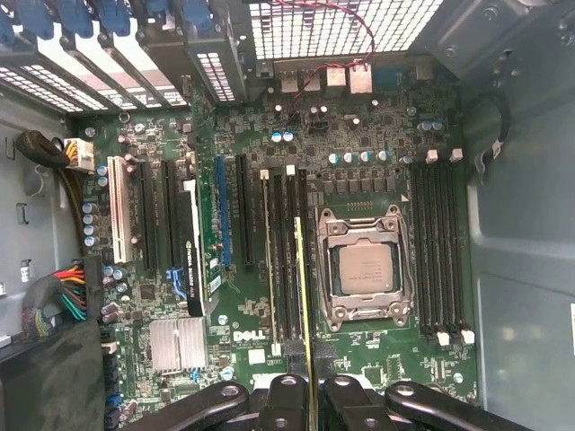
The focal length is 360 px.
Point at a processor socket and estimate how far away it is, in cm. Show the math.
Location: (364, 275)
Edge pixels: (360, 219), (368, 318)
Apparent size = √((368 - 360)² + (318 - 219)²) = 99 px
Real size ≈ 8.2 cm
Depth = focal length × real size / apparent size = 360 × 8.2 / 99 = 29.8 cm
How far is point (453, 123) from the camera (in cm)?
29.8
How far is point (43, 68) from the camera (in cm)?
20.8
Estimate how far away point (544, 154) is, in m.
0.213
